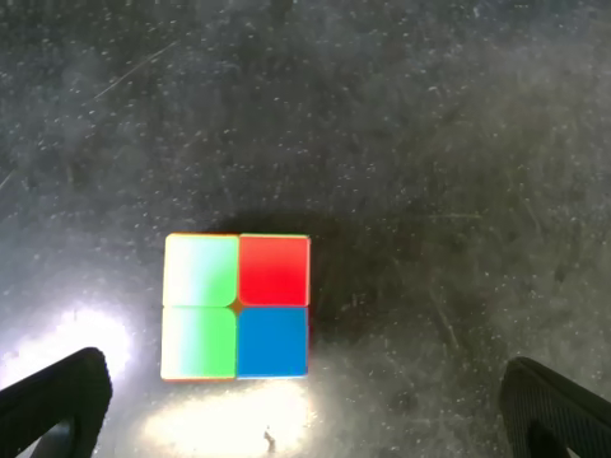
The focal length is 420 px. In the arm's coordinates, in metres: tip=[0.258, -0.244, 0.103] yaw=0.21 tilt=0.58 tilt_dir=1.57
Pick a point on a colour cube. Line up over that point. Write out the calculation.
Colour cube: pixel (237, 307)
Spot straight below the gripper: (289, 328)
Offset right in the image ≈ -0.018 m
Offset up in the image ≈ 0.007 m
Image right, in the arm's axes = (cos(yaw), sin(yaw)) = (cos(0.21), sin(0.21)) = (0.978, 0.208)
Image up, in the arm's axes = (-sin(yaw), cos(yaw)) = (-0.208, 0.978)
Move = offset right * image right + offset up * image up = -0.018 * (0.978, 0.208) + 0.007 * (-0.208, 0.978) = (-0.019, 0.003) m
Target = tip + move = (0.258, -0.244) + (-0.019, 0.003) = (0.239, -0.241) m
Length of the move = sqrt((-0.019)^2 + 0.003^2) = 0.019 m
Lined up already (within 0.02 m)? 0.019 < 0.02, so yes
